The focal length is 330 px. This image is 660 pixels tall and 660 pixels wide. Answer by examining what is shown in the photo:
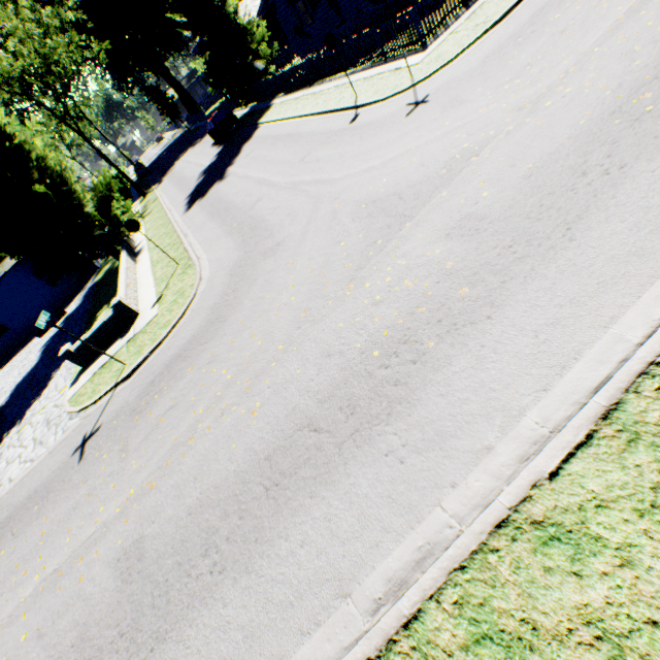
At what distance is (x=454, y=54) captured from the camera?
35.1ft

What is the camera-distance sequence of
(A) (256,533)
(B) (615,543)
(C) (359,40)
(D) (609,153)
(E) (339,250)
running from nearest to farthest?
(B) (615,543) → (A) (256,533) → (D) (609,153) → (E) (339,250) → (C) (359,40)

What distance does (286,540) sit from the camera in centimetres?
421

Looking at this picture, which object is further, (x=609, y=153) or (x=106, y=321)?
(x=106, y=321)

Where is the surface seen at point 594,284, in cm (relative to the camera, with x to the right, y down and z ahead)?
(322, -56, 402)

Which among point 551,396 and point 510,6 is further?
point 510,6

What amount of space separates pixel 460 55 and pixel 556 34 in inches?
129

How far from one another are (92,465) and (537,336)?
9655 mm

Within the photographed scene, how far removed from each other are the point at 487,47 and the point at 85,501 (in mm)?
15901

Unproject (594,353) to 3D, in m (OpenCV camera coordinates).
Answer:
(2.87, 0.25, 3.58)

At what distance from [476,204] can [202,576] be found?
7340 mm

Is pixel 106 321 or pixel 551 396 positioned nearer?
pixel 551 396

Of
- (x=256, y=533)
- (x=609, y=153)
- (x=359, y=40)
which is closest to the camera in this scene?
(x=256, y=533)

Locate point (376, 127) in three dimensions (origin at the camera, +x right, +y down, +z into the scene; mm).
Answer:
(1536, -6635, 10805)

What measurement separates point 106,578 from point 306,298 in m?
6.04

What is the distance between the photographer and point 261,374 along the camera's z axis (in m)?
6.46

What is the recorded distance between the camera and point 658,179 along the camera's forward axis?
4363 millimetres

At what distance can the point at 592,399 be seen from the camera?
325 cm

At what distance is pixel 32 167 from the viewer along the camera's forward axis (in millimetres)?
16688

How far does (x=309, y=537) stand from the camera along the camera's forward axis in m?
4.07

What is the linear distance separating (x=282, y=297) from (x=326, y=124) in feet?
34.5

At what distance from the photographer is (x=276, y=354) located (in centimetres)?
658

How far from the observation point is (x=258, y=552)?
4.32 metres
